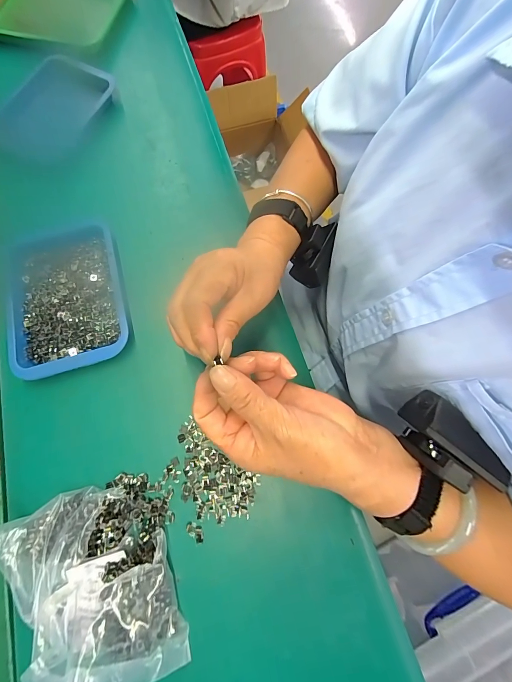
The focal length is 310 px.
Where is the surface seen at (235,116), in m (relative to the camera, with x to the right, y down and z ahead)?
(-0.069, -0.756, 0.930)

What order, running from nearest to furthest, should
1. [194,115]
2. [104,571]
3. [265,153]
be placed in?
[104,571]
[194,115]
[265,153]

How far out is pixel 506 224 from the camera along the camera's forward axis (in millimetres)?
172

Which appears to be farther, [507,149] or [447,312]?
[447,312]

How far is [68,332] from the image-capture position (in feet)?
0.979

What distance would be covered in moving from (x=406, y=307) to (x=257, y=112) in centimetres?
103.9

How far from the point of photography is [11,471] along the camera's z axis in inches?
11.49

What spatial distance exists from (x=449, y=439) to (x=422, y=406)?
0.076 feet

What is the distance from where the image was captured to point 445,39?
0.594 ft

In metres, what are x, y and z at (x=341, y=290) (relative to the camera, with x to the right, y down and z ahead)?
(0.079, -0.053, 0.311)

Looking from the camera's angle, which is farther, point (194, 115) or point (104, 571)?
point (194, 115)

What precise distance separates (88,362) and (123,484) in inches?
4.45

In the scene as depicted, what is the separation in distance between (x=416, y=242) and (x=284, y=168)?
6.28 inches

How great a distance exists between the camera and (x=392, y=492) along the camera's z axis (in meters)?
0.239

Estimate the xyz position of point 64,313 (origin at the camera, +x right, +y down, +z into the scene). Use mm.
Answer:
(-200, -29, 300)

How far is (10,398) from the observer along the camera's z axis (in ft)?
0.981

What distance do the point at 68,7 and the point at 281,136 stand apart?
781mm

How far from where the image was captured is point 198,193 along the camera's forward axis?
344 millimetres

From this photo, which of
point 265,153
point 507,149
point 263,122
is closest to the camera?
point 507,149

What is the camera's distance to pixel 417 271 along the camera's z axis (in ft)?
0.786

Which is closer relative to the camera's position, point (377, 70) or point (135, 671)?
point (377, 70)

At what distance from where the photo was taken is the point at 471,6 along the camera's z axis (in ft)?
0.540

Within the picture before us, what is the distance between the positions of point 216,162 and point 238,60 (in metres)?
0.819
